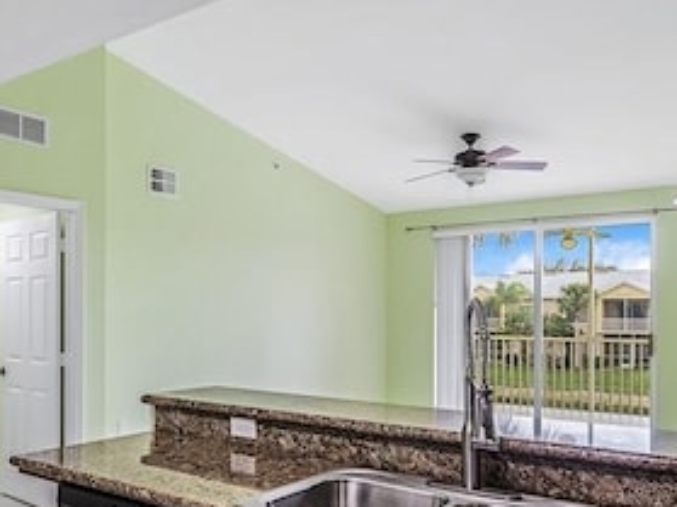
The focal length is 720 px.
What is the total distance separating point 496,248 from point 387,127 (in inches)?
95.6

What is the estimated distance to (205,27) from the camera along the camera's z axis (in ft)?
14.9

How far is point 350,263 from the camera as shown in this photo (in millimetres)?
7631

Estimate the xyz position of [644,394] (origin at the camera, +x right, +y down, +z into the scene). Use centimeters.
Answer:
(276, 132, 691)

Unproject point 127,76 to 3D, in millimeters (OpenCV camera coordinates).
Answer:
(-1495, -1225, 5030)

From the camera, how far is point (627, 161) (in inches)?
247

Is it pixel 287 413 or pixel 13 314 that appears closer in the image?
pixel 287 413

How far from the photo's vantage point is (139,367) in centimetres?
492

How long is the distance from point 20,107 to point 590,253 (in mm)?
5305

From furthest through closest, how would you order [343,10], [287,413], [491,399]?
[343,10] > [287,413] > [491,399]

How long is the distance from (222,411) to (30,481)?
301 centimetres

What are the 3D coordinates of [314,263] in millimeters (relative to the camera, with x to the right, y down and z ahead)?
(-267, 112, 7011)

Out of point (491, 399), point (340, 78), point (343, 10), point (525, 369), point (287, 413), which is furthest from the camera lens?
point (525, 369)

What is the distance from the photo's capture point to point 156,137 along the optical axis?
5209mm

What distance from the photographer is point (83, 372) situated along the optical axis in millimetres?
4449

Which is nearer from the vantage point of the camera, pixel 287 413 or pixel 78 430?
pixel 287 413

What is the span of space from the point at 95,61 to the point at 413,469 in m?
3.70

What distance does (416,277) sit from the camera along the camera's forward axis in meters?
8.16

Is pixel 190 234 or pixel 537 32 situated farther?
pixel 190 234

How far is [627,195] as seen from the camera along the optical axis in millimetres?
7112

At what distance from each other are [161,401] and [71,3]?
1.65 meters

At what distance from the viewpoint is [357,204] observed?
7.77 meters

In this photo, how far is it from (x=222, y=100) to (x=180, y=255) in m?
1.25
